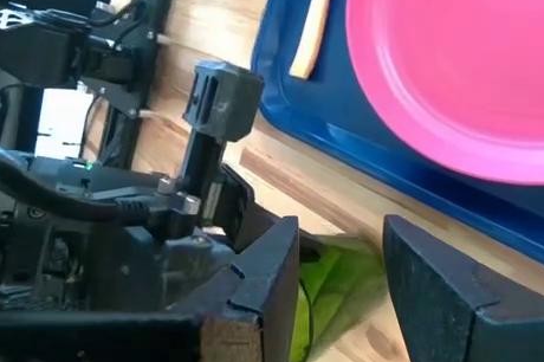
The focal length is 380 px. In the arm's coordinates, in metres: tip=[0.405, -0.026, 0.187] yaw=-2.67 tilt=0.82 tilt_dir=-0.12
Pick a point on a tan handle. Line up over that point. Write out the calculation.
Tan handle: pixel (308, 51)
Where the gripper would land: (518, 208)
Error right in the picture ≈ -0.164 m
Error up in the picture ≈ 0.138 m
Picture right, in the arm's axes = (cos(yaw), sin(yaw)) = (cos(-2.67), sin(-2.67)) = (-0.891, -0.454)
Picture up, in the arm's axes = (-sin(yaw), cos(yaw)) = (0.454, -0.891)
Move = error right × picture right + error up × picture up = -0.164 × (-0.891, -0.454) + 0.138 × (0.454, -0.891) = (0.209, -0.049) m
Goal = tip + move = (0.405, -0.026) + (0.209, -0.049) = (0.614, -0.075) m
Length of the move = √(0.209² + (-0.049)²) = 0.215 m
Lined up already (within 0.02 m)? 0.215 ≥ 0.02, so no
